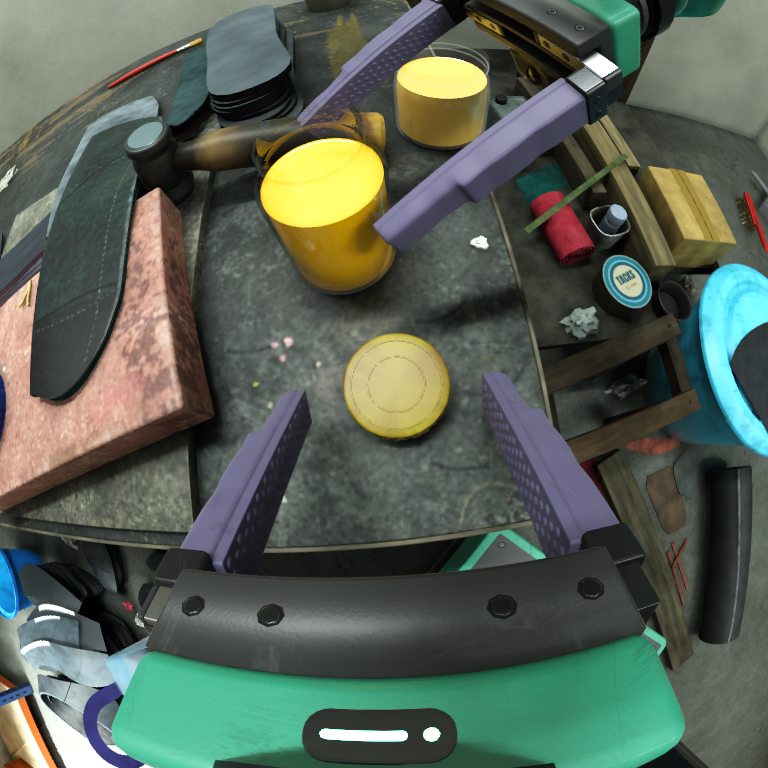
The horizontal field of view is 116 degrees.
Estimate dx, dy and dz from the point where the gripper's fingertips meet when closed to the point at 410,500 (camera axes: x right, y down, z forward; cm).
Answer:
(0.9, 5.3, 1.9)

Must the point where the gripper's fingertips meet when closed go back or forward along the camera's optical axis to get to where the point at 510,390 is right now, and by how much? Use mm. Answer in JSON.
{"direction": "back", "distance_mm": 26}

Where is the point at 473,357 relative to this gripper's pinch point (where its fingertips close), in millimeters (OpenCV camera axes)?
(43, -21, 32)

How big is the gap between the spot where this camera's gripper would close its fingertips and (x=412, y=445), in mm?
37

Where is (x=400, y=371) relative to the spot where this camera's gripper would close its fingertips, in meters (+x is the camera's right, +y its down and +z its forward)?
(0.003, -0.013, 0.018)

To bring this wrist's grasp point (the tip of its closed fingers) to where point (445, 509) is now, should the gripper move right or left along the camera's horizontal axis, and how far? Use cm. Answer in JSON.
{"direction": "right", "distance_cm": 2.7}

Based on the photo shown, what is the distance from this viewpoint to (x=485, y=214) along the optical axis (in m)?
0.220

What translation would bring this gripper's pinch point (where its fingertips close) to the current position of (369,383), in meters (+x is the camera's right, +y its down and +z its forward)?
(-0.012, -0.007, 0.018)

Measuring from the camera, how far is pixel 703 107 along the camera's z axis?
0.882m

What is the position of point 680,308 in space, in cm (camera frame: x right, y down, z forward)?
(55.3, -14.1, 54.7)

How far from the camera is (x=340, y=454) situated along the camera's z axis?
0.195 meters

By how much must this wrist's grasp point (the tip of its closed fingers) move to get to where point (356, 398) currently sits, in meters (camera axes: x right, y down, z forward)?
(-0.018, 0.001, 0.017)

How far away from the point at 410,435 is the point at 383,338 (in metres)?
0.051

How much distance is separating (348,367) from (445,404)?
0.169ft

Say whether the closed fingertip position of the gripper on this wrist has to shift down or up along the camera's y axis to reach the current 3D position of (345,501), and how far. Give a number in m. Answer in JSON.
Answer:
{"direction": "down", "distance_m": 0.054}

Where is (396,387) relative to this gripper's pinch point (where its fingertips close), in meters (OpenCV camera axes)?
(0.001, -0.005, 0.017)

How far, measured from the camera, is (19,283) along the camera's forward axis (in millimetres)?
233

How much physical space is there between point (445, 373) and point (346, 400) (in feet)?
0.165

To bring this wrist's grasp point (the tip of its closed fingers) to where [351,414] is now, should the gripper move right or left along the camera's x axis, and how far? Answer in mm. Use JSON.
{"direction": "left", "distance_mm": 21}

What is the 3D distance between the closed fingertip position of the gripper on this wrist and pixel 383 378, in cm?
2.1
